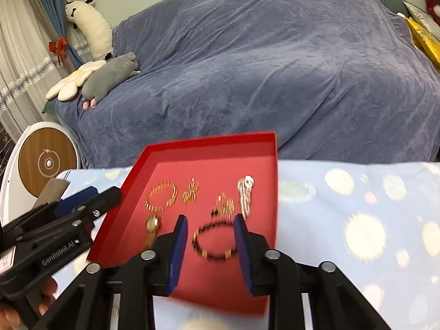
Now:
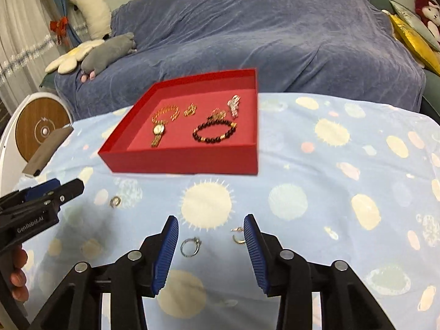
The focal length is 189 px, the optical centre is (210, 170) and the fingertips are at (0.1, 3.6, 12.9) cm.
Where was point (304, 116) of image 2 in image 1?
[335, 209]
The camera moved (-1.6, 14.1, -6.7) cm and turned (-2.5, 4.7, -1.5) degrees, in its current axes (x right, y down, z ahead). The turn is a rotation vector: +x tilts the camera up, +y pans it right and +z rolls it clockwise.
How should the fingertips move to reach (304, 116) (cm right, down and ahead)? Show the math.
In image 1: (335, 209)
Lens distortion: too large to triangulate
Estimated depth ~ 28.8 cm
Right of the camera ~ 16.3 cm
Down from the camera ~ -9.3 cm
Offset = (right, down, depth) - fingertips = (16.3, -9.3, 28.8) - (0.1, 3.6, 12.9) = (16.2, -12.9, 15.9) cm
Between the fingers? no
